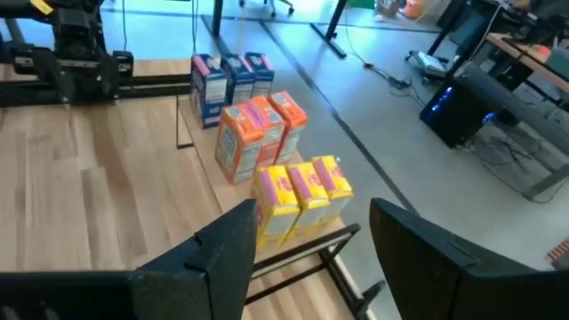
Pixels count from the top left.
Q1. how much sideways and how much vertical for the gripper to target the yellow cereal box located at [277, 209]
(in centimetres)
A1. 2.5 to the left; 12.6 down

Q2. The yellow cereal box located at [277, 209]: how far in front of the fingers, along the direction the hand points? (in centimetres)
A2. 21.6

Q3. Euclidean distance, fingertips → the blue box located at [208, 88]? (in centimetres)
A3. 44.9

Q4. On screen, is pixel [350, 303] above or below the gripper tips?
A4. below

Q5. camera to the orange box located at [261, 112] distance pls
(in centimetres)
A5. 47.1

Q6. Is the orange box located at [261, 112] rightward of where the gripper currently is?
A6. no

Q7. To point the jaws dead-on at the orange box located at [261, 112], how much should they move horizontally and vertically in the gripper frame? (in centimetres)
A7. 5.7 to the left; 3.7 down

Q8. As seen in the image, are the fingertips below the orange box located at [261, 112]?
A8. yes

